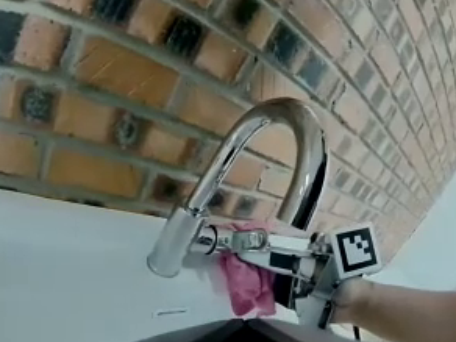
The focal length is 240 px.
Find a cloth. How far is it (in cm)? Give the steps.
Location: (244, 283)
Edge pixels: (227, 285), (272, 285)
Size in the image = 272 - 227 = 45 px
Actual size: about 6.3 cm
Depth = focal length * actual size / size in the image = 240 * 6.3 / 45 = 33.6 cm
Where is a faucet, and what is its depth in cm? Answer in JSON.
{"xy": [311, 163], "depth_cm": 14.6}
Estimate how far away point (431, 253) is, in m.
1.02
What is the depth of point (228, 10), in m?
0.22
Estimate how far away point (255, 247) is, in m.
0.32
